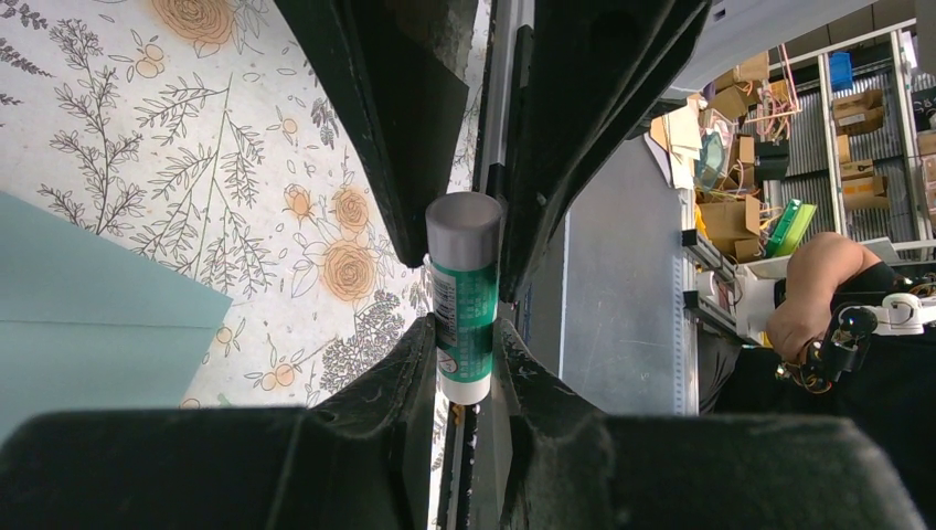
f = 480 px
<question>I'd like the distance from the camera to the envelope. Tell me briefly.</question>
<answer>Measured from the camera, the envelope is 21.4 cm away.</answer>
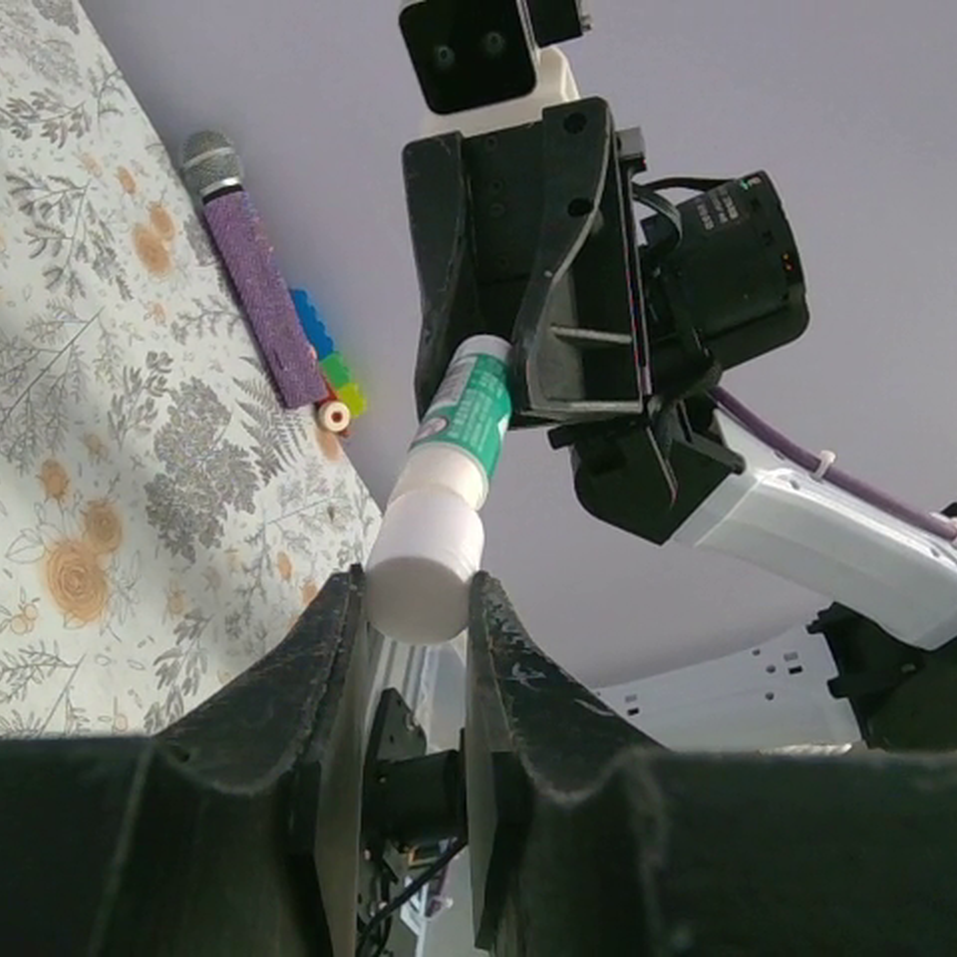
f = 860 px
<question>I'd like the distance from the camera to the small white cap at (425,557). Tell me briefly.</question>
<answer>Measured from the camera, the small white cap at (425,557) is 14.0 cm away.</answer>
